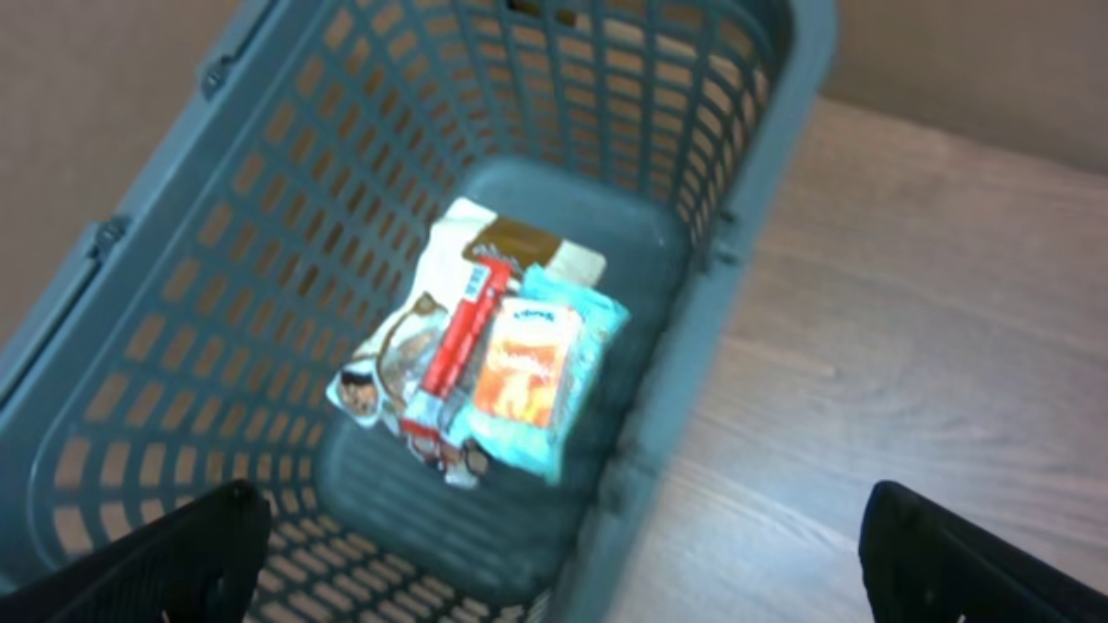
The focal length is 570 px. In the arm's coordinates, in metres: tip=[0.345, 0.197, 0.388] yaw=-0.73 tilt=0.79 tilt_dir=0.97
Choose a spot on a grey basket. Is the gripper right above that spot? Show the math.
Grey basket: pixel (601, 115)
Going straight down, the gripper lands at: (616, 502)
Gap right in the image ≈ 0.001 m
Gap up in the image ≈ 0.280 m
Image right, in the arm's axes = (cos(yaw), sin(yaw)) = (cos(-0.73), sin(-0.73)) = (0.745, -0.667)
Image up, in the arm's axes = (-sin(yaw), cos(yaw)) = (0.667, 0.745)
Move = gap right · image right + gap up · image up = 0.001 · (0.745, -0.667) + 0.280 · (0.667, 0.745) = (0.188, 0.208) m
Target = tip + move = (0.345, 0.197) + (0.188, 0.208) = (0.533, 0.405) m
Distance to move = √(0.188² + 0.208²) = 0.280 m
Lined up (within 0.02 m)? 0.280 ≥ 0.02, so no
